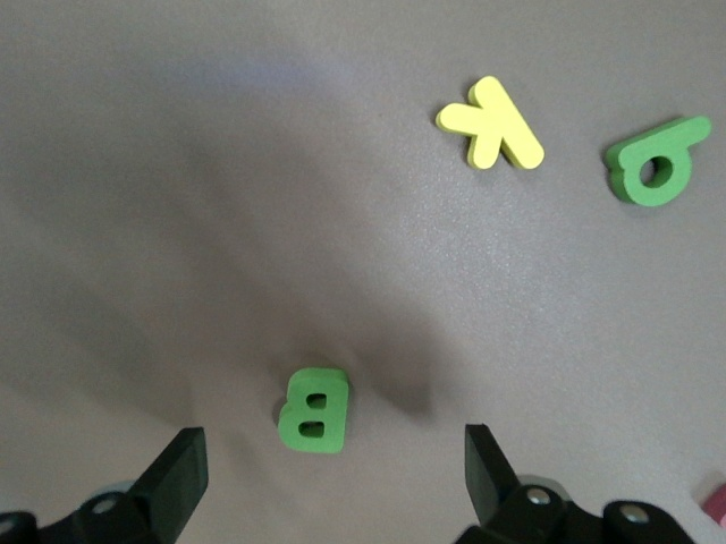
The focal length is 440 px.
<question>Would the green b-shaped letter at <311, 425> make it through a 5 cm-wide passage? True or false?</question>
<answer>true</answer>
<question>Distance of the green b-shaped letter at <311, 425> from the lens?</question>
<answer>16.7 cm</answer>
